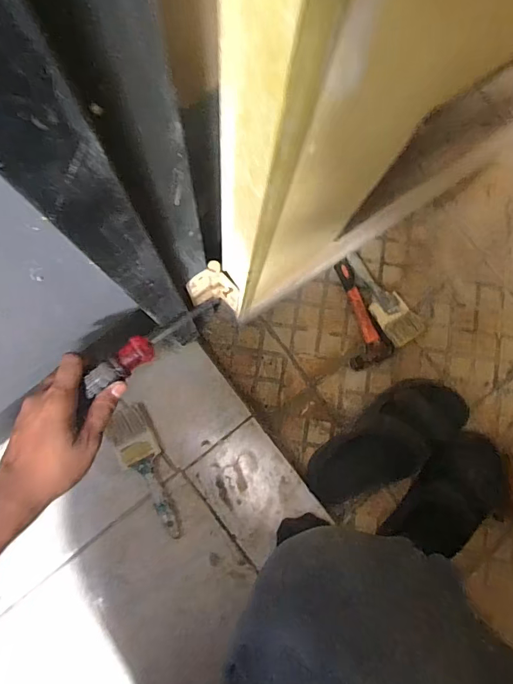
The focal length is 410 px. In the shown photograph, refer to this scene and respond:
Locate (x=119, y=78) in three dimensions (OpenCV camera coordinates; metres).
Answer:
(-0.049, -0.094, 0.147)

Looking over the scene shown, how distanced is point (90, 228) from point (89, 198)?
0.97 inches

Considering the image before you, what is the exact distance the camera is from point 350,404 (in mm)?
709

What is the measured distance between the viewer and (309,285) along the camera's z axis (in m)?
0.723

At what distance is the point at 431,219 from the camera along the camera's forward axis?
0.751 metres

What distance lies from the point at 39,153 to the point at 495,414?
2.592ft

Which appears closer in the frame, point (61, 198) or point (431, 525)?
point (61, 198)

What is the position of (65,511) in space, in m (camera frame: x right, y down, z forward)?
(-0.299, 0.264, 0.645)

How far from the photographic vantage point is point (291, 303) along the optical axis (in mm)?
715

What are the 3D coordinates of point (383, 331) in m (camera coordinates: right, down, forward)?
(0.211, -0.018, 0.688)

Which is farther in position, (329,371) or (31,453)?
(329,371)

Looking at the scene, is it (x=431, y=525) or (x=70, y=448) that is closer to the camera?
(x=70, y=448)

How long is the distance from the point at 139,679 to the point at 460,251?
87.2 centimetres

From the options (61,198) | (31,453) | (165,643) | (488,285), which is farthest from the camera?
(488,285)

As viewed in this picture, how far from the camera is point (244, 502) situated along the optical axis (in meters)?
0.654

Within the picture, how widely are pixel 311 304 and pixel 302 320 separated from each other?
3.3cm

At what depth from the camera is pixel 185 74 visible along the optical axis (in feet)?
0.560

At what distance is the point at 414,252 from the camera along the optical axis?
0.747m

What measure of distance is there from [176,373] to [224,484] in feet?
0.632

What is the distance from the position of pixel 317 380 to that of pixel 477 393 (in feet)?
0.941

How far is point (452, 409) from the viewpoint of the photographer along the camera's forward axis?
67.5cm

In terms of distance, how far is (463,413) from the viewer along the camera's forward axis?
685mm

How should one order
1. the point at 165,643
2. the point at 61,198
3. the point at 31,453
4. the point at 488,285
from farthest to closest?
the point at 488,285, the point at 165,643, the point at 31,453, the point at 61,198
